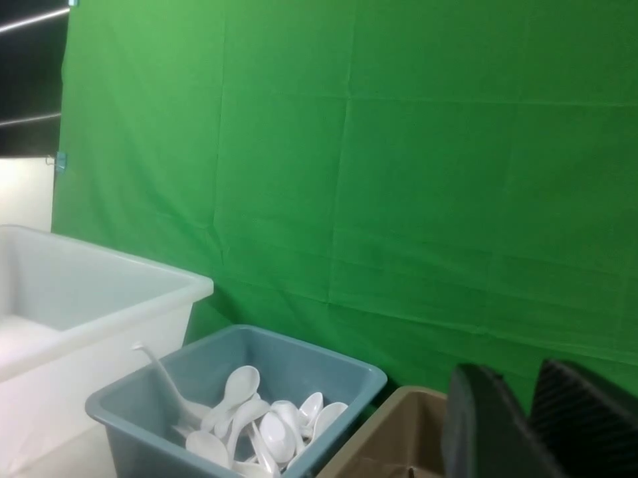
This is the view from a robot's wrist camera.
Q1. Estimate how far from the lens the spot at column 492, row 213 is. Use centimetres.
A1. 66.5 centimeters.

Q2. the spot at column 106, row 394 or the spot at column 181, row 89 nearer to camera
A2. The spot at column 106, row 394.

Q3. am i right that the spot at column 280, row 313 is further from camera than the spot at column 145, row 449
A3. Yep.

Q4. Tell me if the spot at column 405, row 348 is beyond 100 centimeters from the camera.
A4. Nope.

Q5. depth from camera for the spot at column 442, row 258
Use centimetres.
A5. 69.5 centimeters.

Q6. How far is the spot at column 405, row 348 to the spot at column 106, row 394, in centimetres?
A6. 34.4 centimeters.

